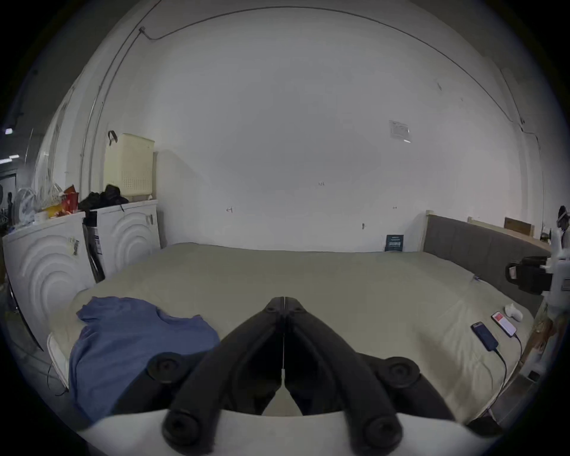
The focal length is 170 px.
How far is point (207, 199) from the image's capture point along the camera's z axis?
115.2cm

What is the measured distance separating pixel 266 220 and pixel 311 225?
1.030 ft

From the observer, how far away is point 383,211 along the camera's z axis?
44.89 inches

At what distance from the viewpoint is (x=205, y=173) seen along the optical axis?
1.11 m

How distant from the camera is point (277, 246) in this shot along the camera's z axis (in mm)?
1204

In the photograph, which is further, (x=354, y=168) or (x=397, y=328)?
(x=354, y=168)

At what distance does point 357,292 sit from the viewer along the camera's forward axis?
612 millimetres

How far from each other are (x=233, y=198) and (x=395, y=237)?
4.218 feet

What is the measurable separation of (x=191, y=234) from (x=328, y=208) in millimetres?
1059

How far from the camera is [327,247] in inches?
47.22

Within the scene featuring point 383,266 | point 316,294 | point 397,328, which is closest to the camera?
point 397,328

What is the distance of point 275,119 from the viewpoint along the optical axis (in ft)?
3.37

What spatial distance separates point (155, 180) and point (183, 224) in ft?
1.58

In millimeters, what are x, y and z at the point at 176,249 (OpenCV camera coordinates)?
(-753, 142, 1003)

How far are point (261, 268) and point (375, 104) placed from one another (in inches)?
57.47

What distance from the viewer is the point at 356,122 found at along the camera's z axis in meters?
1.01

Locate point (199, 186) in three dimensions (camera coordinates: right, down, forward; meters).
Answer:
(-0.643, -0.316, 1.134)

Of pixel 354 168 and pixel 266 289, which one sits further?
pixel 354 168

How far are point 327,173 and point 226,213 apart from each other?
30.36 inches

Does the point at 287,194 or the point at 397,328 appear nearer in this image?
the point at 397,328

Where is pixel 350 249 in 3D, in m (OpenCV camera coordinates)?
(0.490, 0.154, 1.200)

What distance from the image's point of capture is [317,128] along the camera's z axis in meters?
1.03

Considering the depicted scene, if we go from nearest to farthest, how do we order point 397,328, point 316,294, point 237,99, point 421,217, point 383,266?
1. point 397,328
2. point 316,294
3. point 383,266
4. point 237,99
5. point 421,217
